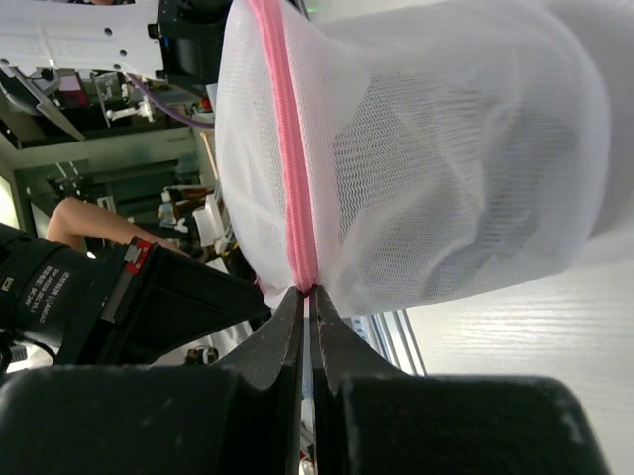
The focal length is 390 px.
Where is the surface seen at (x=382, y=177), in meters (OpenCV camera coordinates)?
(0.024, -0.023, 0.139)

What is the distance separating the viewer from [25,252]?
21.9 cm

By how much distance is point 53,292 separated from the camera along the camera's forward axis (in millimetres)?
214

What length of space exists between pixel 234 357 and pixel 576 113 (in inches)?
6.70

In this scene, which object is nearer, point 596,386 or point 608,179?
point 608,179

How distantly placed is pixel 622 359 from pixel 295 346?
19.6cm

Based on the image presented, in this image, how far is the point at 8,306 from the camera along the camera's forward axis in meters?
0.209

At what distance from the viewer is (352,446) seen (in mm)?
32

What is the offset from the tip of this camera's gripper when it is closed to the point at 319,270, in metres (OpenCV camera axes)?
(0.005, -0.009, -0.010)

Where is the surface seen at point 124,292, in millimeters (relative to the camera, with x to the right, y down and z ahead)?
(-108, 29, 217)

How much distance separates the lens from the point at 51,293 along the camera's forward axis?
213mm

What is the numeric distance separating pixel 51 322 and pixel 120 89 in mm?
3733

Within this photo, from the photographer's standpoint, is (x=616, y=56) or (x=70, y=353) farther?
(x=70, y=353)

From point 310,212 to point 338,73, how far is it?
4.7cm

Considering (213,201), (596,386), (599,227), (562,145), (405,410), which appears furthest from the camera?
(213,201)

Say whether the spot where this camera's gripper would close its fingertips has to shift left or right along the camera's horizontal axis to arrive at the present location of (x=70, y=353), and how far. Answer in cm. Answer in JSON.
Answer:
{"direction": "left", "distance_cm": 12.6}

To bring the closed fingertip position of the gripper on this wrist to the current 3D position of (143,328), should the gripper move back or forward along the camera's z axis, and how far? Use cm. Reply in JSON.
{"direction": "forward", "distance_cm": 8.1}

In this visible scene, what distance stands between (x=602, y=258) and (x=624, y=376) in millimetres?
63

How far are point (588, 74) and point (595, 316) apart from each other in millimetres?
122

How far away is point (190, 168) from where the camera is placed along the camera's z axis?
5655mm

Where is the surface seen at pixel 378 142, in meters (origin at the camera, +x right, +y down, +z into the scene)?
(0.022, -0.034, 0.137)

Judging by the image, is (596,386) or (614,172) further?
(596,386)

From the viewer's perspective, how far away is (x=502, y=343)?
27.1 centimetres

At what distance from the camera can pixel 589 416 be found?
22.0 centimetres

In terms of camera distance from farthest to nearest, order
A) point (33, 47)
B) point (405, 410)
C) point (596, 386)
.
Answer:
1. point (33, 47)
2. point (596, 386)
3. point (405, 410)

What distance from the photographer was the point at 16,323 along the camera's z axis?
0.212 m

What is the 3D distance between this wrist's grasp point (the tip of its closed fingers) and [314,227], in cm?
3.0
